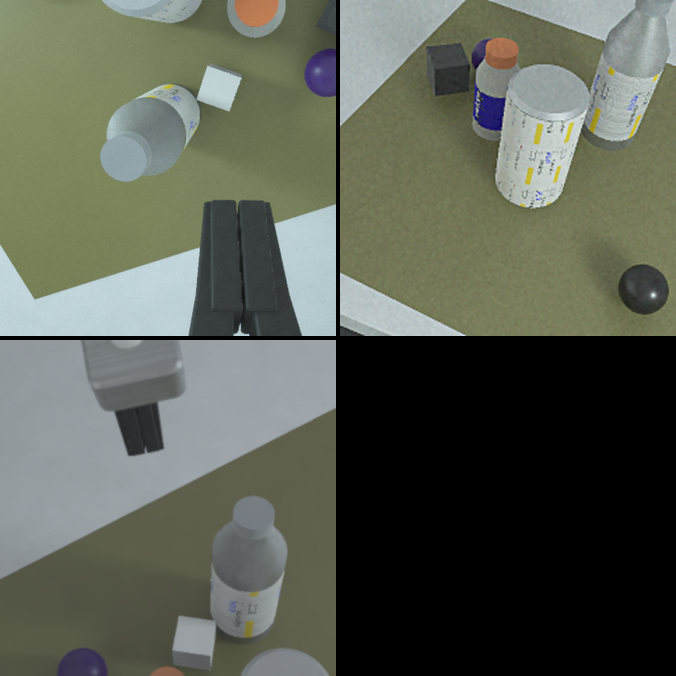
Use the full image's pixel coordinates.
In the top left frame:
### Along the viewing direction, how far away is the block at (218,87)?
approx. 34.7 centimeters

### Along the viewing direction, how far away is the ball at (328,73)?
approx. 31.4 centimeters

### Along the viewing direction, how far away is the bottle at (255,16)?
approx. 26.0 centimeters

